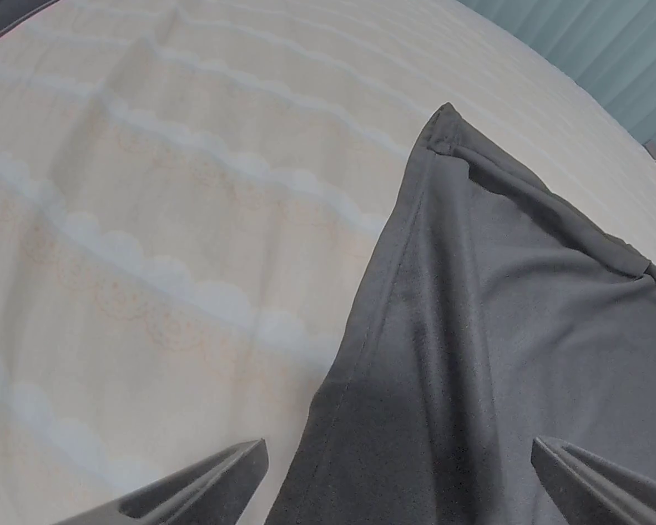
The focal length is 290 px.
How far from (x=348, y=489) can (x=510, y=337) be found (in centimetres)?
11.4

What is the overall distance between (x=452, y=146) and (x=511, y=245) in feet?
0.284

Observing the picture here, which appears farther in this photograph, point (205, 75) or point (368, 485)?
point (205, 75)

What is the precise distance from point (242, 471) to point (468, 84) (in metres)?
0.409

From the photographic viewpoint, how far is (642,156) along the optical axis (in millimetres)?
613

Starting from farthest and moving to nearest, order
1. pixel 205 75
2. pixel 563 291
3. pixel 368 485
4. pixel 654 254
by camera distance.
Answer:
pixel 654 254 > pixel 205 75 > pixel 563 291 > pixel 368 485

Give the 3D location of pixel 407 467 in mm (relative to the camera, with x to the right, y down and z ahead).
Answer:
(28, 80, 93)

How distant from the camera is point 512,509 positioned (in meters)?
0.084

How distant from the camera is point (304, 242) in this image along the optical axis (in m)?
0.139

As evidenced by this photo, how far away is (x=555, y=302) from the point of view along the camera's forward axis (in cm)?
15.2

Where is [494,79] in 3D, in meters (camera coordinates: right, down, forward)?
(0.230, -0.286, 0.352)

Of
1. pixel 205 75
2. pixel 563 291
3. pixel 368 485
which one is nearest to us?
pixel 368 485

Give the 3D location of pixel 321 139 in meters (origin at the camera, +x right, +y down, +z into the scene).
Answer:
(-0.006, -0.077, 0.179)

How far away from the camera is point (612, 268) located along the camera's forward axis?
181mm

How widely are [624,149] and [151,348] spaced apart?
1015mm

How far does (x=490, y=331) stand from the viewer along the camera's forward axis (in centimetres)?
13.2

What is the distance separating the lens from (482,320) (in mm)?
127

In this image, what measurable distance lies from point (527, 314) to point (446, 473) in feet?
0.346

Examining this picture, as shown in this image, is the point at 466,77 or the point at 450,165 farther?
the point at 466,77

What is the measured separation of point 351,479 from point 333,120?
8.02 inches

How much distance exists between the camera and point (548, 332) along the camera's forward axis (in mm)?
139

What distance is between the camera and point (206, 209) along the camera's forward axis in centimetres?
13.8

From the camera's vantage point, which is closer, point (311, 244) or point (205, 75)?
point (311, 244)
